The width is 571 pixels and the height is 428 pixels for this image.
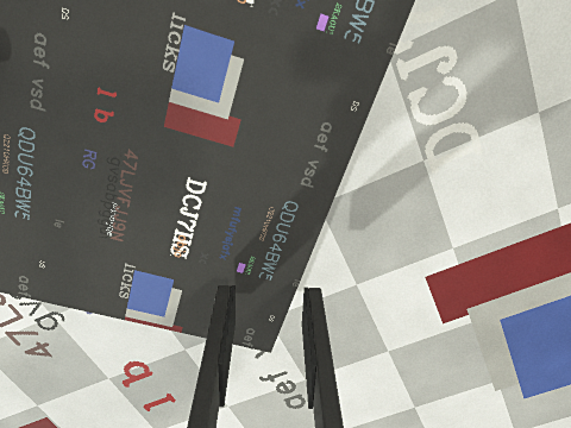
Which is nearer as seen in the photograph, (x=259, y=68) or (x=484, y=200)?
(x=259, y=68)

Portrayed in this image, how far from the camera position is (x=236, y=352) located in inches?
8.80

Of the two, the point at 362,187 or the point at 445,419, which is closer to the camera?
the point at 362,187

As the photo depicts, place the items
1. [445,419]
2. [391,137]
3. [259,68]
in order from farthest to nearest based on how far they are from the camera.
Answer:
[445,419] → [391,137] → [259,68]

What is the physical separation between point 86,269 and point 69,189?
0.109 feet

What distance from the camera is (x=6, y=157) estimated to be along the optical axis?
147mm

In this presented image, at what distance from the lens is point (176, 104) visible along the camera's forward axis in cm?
14.1

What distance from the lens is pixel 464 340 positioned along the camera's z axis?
22.4cm

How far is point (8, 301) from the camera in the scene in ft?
0.672

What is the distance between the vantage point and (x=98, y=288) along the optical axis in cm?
17.2

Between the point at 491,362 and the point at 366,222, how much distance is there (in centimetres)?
10.9

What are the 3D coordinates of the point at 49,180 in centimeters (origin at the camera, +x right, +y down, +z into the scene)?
(-8.1, -1.2, 15.1)

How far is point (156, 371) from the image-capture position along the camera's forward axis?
22.8 cm

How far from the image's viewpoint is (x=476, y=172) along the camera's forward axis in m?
0.183

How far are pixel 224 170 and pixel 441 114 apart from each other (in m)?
0.086

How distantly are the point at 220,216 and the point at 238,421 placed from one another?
0.144 metres

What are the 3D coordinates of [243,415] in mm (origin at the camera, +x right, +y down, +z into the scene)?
(-23, 111, 245)
